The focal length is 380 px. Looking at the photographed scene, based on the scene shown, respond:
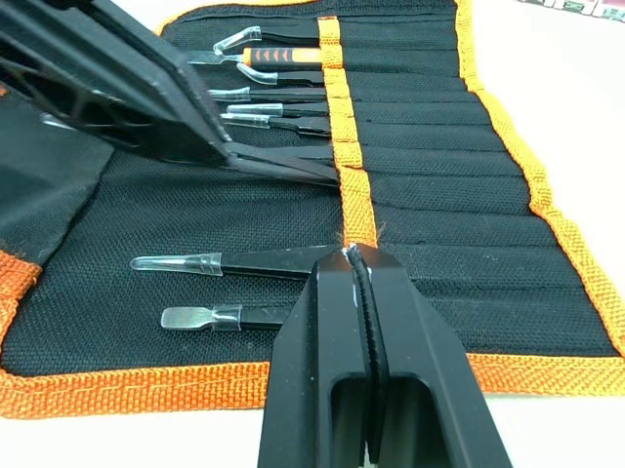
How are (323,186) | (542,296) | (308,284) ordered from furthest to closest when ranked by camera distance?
(323,186) > (542,296) > (308,284)

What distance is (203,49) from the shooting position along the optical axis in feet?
0.646

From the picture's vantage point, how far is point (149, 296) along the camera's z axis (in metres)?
0.114

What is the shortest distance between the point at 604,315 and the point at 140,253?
139 millimetres

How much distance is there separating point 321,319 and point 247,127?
0.116 meters

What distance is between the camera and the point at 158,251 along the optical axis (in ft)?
0.404

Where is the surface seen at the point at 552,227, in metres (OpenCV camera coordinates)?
(0.079, -0.001, 0.123)

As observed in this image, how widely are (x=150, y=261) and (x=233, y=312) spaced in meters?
0.034

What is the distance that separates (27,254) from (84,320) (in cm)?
3.3

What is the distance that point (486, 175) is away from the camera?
137mm

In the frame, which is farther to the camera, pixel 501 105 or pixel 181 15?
pixel 181 15

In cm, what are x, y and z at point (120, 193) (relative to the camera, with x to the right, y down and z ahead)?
(-7.2, -1.4, 14.1)

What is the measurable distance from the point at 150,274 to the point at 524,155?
141 mm

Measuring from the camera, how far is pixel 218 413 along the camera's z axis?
9.5cm

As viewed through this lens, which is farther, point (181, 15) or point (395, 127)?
point (181, 15)

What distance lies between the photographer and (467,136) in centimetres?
15.5

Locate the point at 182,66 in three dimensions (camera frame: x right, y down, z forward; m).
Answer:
(-0.036, -0.045, 0.104)

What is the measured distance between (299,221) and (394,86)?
0.312 ft

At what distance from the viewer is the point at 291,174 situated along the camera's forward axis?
0.436ft

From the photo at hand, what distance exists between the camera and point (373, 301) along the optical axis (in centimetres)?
6.9

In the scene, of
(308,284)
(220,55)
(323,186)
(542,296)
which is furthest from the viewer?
(220,55)

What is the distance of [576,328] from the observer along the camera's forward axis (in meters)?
0.101

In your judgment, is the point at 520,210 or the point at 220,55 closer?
the point at 520,210
